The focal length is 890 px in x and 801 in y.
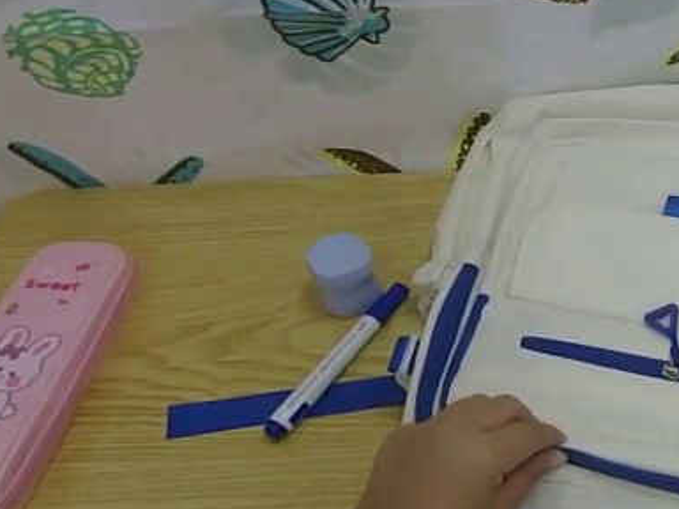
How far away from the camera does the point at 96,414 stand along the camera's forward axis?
2.191 ft

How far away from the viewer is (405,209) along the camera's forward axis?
0.743 m

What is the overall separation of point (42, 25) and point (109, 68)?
5.9cm

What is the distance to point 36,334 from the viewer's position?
26.15 inches

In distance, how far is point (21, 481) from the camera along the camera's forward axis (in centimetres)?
61.9

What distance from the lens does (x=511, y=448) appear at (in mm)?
426

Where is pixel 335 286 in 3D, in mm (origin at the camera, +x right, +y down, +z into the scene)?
(-1, 24, 647)

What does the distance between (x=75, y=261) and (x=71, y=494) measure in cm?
17.3

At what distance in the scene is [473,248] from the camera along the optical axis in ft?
2.019

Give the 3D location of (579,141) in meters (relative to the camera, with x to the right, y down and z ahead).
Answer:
(0.176, -0.092, 0.646)

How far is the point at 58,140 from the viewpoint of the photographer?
763mm

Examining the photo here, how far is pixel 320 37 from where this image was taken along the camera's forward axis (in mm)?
660

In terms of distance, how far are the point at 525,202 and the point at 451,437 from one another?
252 millimetres

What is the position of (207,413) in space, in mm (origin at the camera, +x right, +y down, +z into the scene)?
(-79, 112, 641)

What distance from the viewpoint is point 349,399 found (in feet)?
2.081
